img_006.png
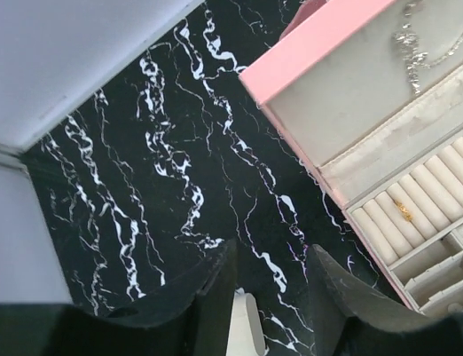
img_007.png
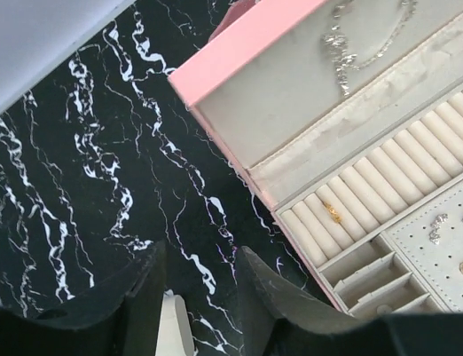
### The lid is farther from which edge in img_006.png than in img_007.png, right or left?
left

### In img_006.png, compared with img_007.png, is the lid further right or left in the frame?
right

